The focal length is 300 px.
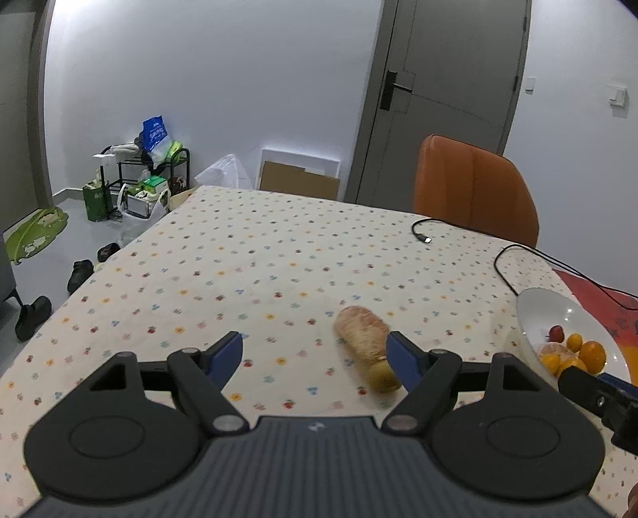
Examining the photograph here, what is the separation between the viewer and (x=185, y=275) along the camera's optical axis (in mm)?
284

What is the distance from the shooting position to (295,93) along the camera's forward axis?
1403 millimetres

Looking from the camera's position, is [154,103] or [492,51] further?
[154,103]

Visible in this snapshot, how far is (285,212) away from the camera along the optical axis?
44.3 cm

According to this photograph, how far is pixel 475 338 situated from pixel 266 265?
0.24m

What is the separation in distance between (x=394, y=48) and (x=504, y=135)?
80.1cm

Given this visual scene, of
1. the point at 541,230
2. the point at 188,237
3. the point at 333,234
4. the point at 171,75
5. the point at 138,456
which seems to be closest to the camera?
the point at 138,456

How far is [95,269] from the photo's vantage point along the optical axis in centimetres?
124.9

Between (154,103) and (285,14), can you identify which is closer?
(285,14)

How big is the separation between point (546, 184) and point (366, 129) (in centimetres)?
98.2

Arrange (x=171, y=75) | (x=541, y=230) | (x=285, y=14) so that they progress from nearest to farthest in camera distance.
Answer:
1. (x=541, y=230)
2. (x=285, y=14)
3. (x=171, y=75)

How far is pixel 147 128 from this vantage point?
1.33 meters

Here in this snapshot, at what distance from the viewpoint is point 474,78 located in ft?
4.01

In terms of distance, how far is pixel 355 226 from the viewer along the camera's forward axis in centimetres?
44.0

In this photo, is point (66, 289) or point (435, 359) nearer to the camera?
point (435, 359)

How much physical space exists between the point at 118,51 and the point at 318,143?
1.54 metres

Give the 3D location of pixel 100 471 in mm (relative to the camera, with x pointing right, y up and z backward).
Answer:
(-42, -39, -35)

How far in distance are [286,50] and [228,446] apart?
1.71 metres

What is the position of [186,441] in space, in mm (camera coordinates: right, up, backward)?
(-27, -37, -50)

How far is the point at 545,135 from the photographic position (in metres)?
1.01

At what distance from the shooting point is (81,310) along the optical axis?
21.0cm

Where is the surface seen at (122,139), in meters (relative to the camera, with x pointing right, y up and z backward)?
(-1.316, 0.864, -1.567)

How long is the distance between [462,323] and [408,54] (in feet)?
5.05
